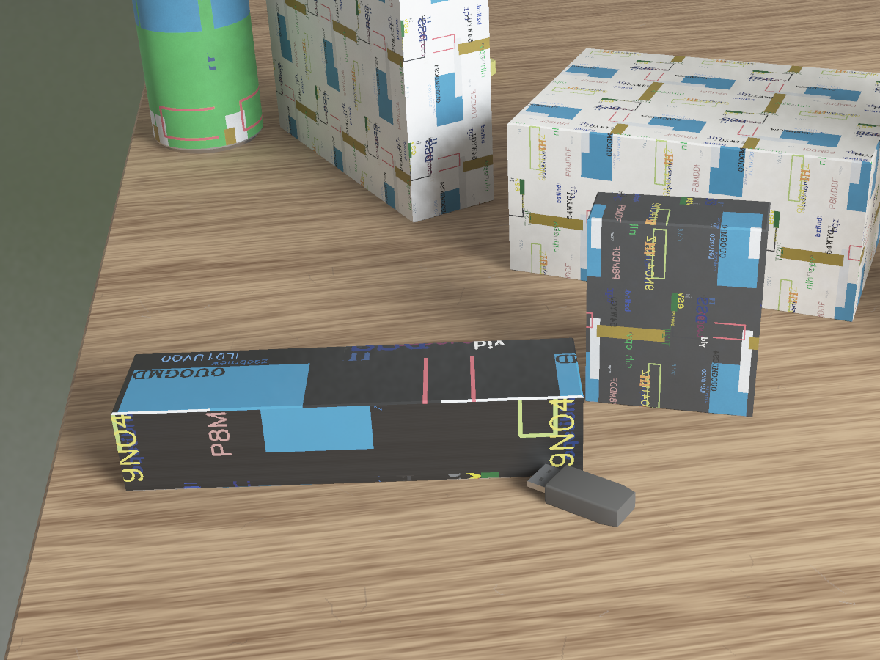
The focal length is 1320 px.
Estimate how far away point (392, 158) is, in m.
0.761
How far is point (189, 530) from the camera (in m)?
0.521
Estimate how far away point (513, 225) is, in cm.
69.0
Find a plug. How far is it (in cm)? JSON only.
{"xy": [584, 494], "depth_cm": 51.4}
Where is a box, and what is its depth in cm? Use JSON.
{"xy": [706, 152], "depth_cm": 62.8}
